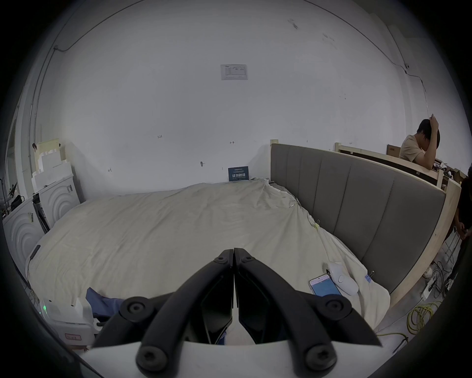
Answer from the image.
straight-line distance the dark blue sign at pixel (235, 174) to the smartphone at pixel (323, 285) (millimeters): 1058
